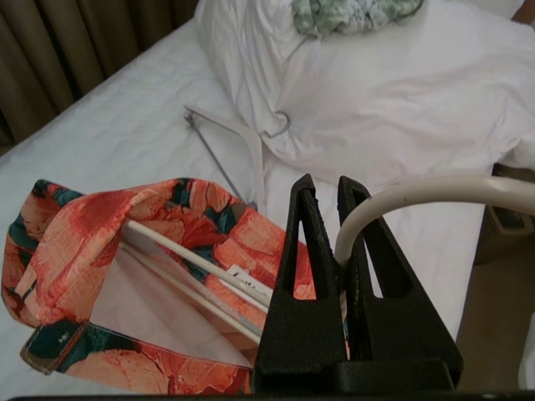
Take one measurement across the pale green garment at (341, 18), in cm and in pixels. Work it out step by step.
Real size ≈ 26.0 cm
Endpoints: (293, 18), (403, 18)
Size in the image = 403 - 293 = 110 px
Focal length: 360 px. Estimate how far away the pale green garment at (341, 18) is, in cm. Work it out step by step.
Depth = focal length × real size / size in the image = 360 × 26.0 / 110 = 85.1 cm
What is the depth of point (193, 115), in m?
1.053
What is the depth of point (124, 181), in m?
0.907
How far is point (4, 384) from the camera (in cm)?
63.7
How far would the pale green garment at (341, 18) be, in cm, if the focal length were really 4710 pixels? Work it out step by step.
Depth = focal length × real size / size in the image = 4710 × 26.0 / 110 = 1113.3 cm
